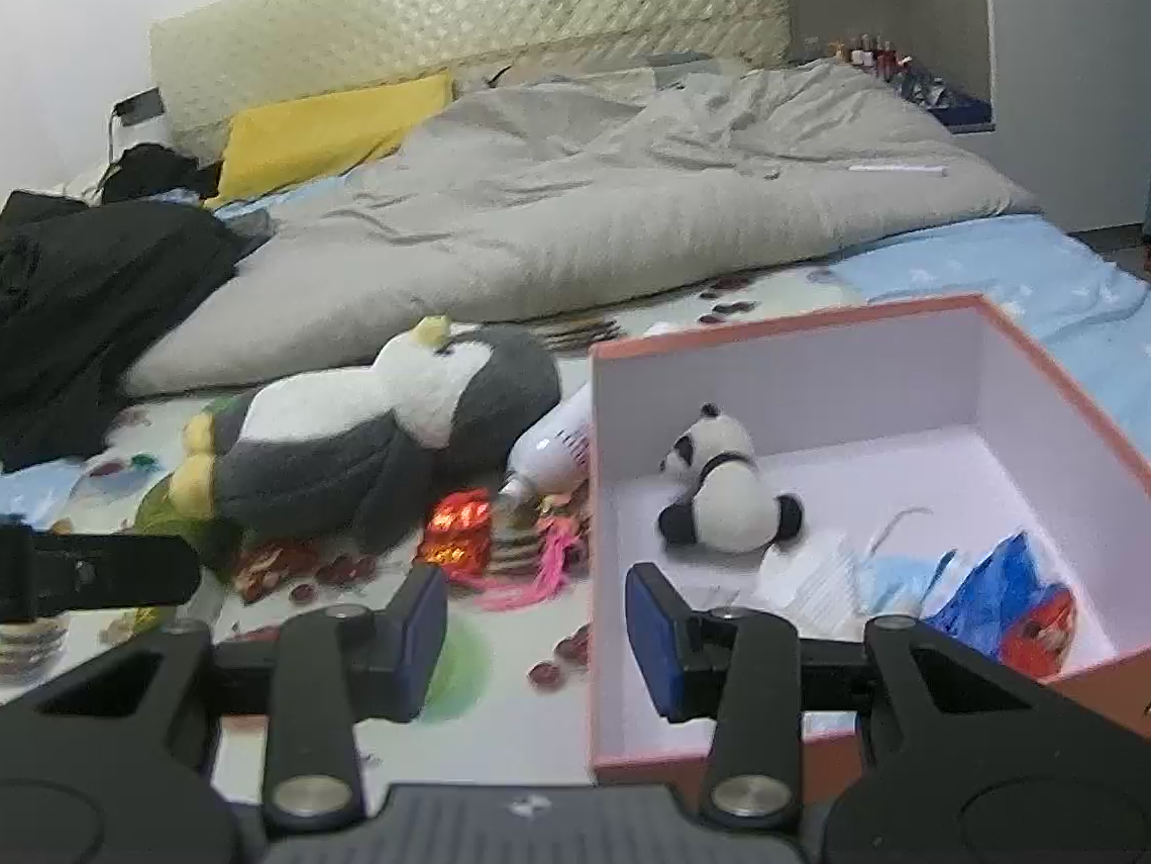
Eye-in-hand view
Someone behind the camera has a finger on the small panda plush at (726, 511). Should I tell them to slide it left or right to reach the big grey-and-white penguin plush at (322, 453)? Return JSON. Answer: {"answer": "left"}
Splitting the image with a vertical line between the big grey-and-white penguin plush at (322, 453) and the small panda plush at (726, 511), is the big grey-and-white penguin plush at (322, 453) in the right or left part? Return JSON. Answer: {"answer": "left"}
